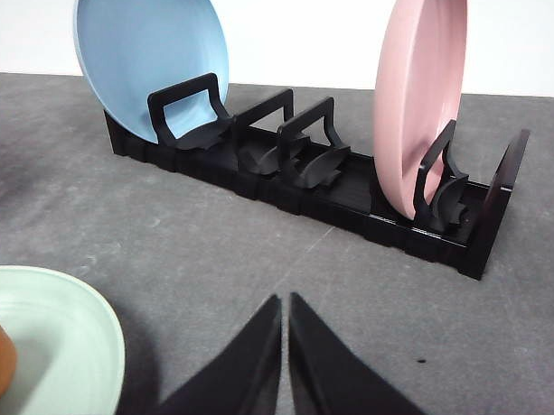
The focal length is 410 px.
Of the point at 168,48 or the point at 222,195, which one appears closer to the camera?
the point at 222,195

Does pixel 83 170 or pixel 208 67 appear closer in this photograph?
pixel 83 170

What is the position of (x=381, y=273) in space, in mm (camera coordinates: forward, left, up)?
(309, -80, -50)

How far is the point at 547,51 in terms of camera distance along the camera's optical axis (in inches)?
24.53

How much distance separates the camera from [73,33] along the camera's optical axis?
369 millimetres

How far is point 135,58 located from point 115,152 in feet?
0.351

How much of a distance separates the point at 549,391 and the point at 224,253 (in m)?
0.230

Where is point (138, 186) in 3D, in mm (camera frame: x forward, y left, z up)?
(416, 139, 21)

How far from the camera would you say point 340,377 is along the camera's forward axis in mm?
78

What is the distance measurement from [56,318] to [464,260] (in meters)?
0.284

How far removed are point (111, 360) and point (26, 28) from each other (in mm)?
716

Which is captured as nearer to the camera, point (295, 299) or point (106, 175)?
point (295, 299)

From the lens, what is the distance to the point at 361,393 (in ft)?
0.238

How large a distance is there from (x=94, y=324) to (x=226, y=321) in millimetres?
79

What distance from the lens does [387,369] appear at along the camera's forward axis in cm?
24.0

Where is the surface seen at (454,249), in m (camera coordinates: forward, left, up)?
(0.308, -0.134, -0.032)

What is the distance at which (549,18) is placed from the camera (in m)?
0.597

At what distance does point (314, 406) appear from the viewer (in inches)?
3.02

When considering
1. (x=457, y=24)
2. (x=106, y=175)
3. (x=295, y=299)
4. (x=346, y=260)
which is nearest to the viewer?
(x=295, y=299)

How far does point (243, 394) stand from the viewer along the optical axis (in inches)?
2.84

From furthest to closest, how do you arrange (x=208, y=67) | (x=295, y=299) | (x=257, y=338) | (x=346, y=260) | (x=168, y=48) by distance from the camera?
(x=208, y=67), (x=168, y=48), (x=346, y=260), (x=295, y=299), (x=257, y=338)

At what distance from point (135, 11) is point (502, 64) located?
1.784 ft

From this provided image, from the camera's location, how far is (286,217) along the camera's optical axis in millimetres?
371
